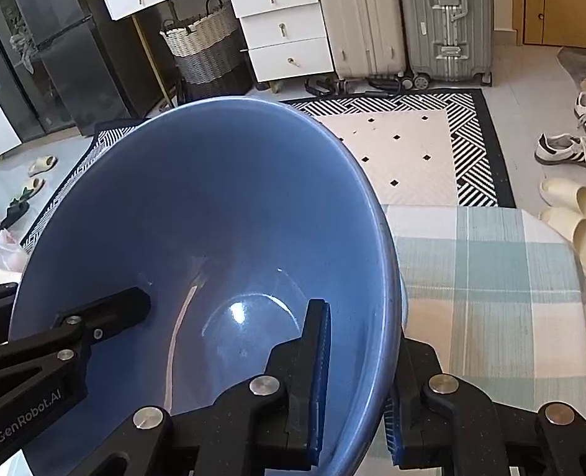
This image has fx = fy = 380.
- the point at column 287, row 57 range from camera: 1.582 m
- nearest to cam (the point at column 387, row 321|the point at column 387, row 13): the point at column 387, row 321
- closest to lens, the point at column 74, row 82 or the point at column 523, row 362: the point at column 523, row 362
- camera range to the point at column 504, row 421: 0.064 m
- depth of the point at column 423, row 421: 0.069 m
- measured distance the point at column 287, row 57 to the point at column 504, row 421: 1.740 m
